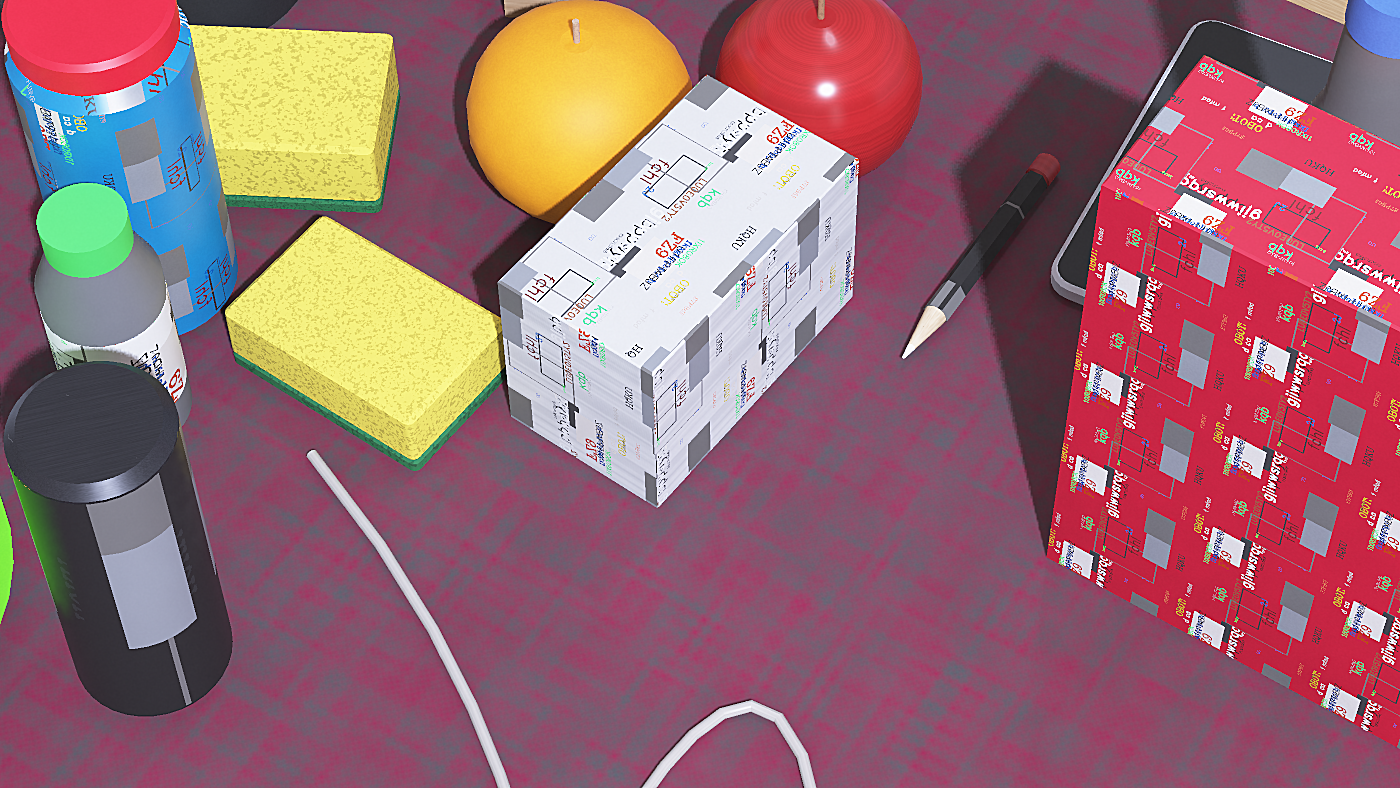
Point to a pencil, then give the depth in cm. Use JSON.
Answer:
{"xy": [985, 248], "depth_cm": 113.5}

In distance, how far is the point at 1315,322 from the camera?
0.892 m

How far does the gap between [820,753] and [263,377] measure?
0.250m

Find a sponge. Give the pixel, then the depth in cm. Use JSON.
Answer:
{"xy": [368, 342], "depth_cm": 108.5}

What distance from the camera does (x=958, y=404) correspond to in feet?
3.625

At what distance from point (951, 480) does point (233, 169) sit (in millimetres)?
290

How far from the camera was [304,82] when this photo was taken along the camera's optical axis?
3.775 feet

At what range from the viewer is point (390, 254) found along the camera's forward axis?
1110 mm

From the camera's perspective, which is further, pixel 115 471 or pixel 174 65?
pixel 174 65

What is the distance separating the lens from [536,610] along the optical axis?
41.54 inches

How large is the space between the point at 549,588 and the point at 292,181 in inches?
7.72

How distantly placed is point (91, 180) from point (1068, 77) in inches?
15.07

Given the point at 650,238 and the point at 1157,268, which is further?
the point at 650,238

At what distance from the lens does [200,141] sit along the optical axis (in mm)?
1063

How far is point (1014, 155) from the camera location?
3.851 feet

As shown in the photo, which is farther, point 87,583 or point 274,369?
point 274,369

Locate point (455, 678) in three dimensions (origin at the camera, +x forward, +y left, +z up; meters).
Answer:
(1.035, 0.082, -0.095)

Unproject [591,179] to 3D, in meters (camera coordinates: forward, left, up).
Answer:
(1.106, 0.039, 0.077)

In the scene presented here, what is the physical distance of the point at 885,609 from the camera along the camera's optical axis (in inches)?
41.50
